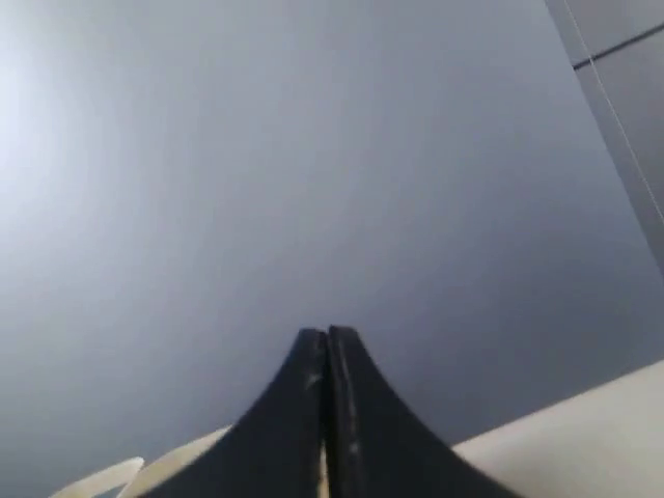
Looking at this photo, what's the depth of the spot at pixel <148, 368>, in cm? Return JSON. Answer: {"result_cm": 100.5}
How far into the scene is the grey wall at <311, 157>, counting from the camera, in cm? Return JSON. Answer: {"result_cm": 95.1}
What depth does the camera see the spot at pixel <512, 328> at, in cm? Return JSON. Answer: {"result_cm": 95.7}
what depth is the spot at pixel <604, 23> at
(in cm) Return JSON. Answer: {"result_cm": 93.2}
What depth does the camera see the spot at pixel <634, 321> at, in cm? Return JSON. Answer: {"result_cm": 94.3}
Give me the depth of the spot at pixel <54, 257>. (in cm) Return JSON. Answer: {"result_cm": 98.9}
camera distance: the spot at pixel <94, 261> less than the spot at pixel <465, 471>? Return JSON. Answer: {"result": false}
